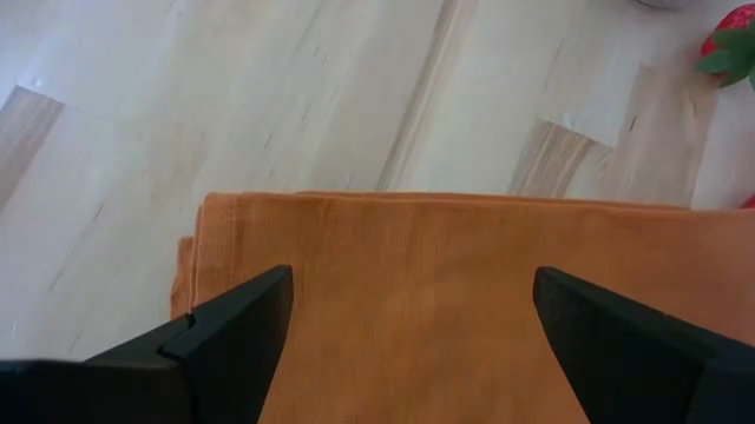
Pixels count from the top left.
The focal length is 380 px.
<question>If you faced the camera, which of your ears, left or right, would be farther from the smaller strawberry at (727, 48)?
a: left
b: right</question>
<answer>b</answer>
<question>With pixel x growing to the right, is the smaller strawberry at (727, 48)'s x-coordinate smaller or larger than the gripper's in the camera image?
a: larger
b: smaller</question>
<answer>a</answer>
